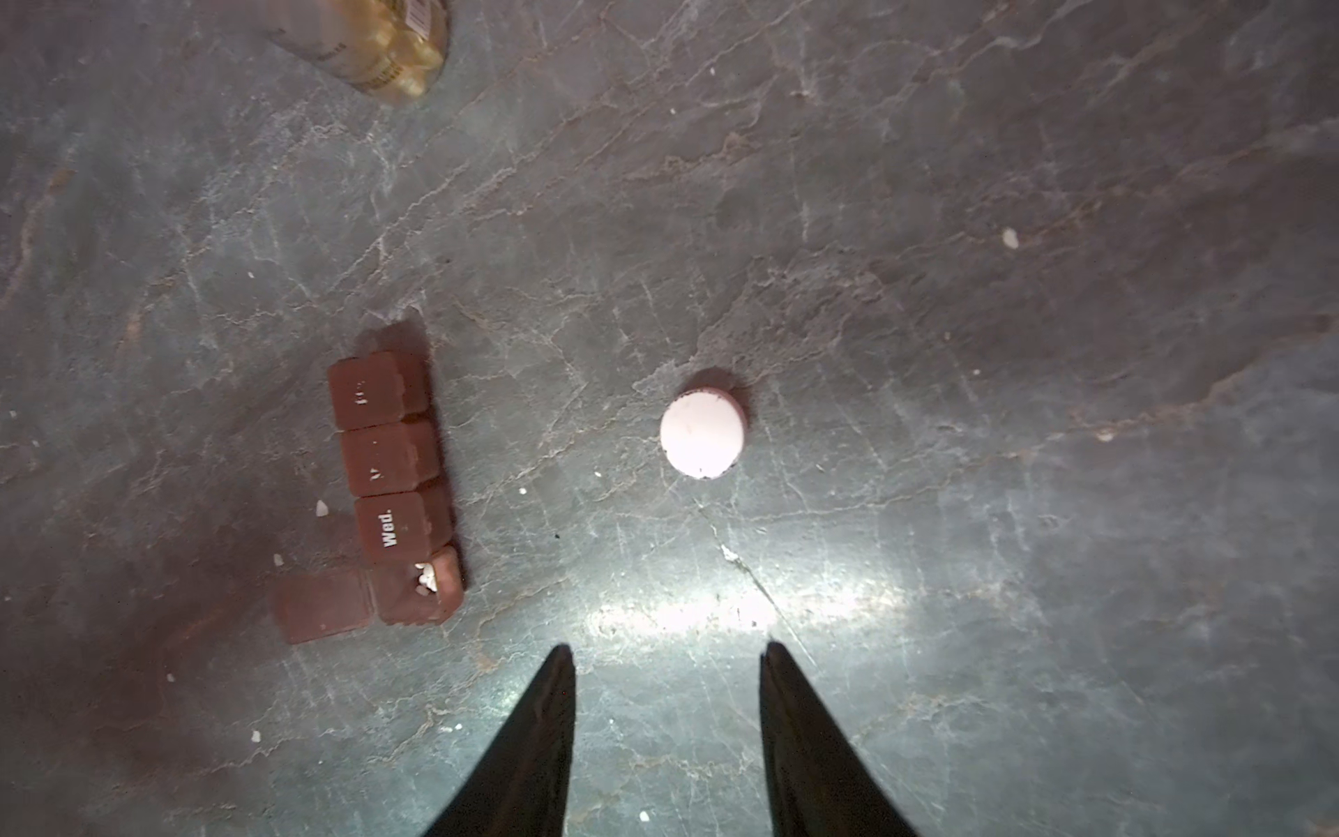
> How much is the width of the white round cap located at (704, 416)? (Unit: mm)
Something like 31 mm.
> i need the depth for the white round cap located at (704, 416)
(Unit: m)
The depth is 0.174 m.
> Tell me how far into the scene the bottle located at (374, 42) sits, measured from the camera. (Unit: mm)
Around 175 mm.
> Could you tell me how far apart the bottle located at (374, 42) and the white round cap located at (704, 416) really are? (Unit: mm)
approx 179 mm
